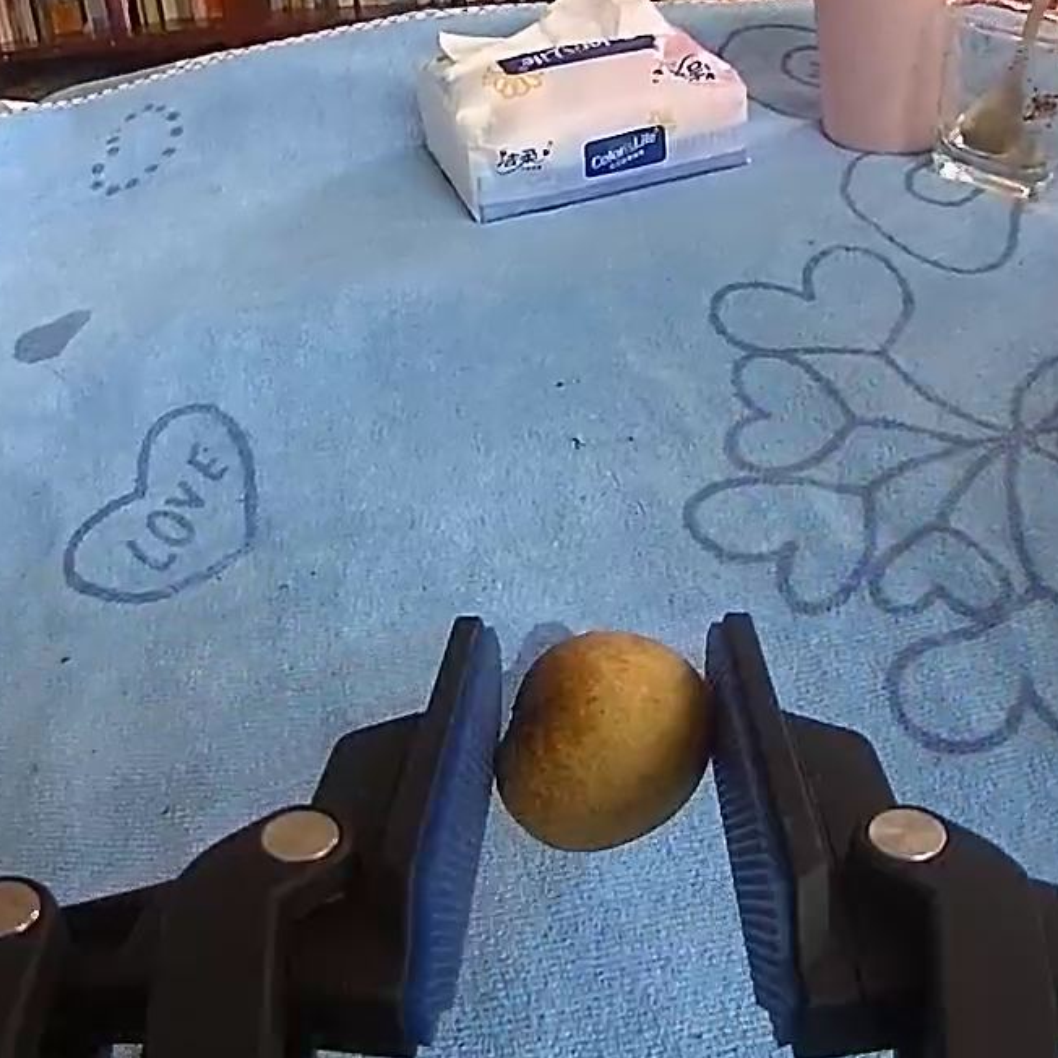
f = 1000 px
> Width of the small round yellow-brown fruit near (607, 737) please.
About 2 centimetres across.
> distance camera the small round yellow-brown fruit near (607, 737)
I'd estimate 11 centimetres.
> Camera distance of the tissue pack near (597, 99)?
Somewhere near 40 centimetres.
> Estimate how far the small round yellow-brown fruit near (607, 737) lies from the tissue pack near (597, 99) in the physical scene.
Looks like 33 centimetres.
